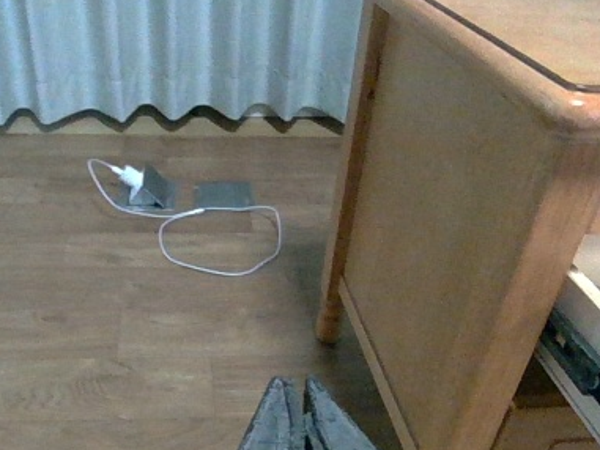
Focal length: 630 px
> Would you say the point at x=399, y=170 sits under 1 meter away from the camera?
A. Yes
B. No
A
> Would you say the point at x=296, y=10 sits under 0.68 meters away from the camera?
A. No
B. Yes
A
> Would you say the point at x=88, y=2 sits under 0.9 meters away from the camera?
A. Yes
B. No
B
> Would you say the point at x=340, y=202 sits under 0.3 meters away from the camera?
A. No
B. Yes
A
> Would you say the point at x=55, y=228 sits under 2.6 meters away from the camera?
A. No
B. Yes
B
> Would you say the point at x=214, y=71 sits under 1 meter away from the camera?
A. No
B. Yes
A
